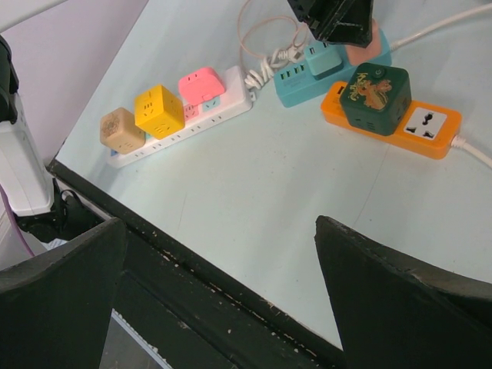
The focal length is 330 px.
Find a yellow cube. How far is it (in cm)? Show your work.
Position in the image: (157, 105)
Edge pixels: (135, 124), (181, 101)
Apparent size = sqrt((181 - 135)^2 + (124 - 101)^2) = 51 px
Actual size: about 8.8 cm
Distance = focal length * actual size / apparent size = 330 * 8.8 / 51 = 56.9 cm
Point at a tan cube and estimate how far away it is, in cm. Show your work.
Position in the image: (121, 134)
Edge pixels: (109, 113), (130, 151)
Apparent size = sqrt((130 - 109)^2 + (151 - 113)^2) = 43 px
Actual size: about 7.5 cm
Distance = focal length * actual size / apparent size = 330 * 7.5 / 43 = 57.6 cm
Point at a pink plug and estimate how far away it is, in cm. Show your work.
Position in the image: (201, 86)
Edge pixels: (181, 95), (219, 77)
Apparent size = sqrt((219 - 181)^2 + (95 - 77)^2) = 42 px
Actual size: about 6.7 cm
Distance = focal length * actual size / apparent size = 330 * 6.7 / 42 = 52.6 cm
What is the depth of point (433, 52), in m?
0.427
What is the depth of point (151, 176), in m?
0.606
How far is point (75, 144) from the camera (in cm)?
76.3
